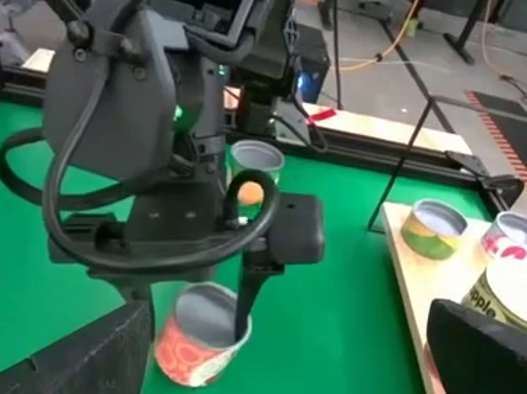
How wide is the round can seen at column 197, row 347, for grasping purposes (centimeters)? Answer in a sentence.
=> The round can seen at column 197, row 347 has a width of 5.6 cm.
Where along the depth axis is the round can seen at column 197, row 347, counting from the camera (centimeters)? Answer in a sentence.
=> Along the camera's viewing axis, the round can seen at column 197, row 347 is 32.5 cm out.
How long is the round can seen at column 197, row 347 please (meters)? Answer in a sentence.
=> The longest measurement of the round can seen at column 197, row 347 is around 0.083 m.
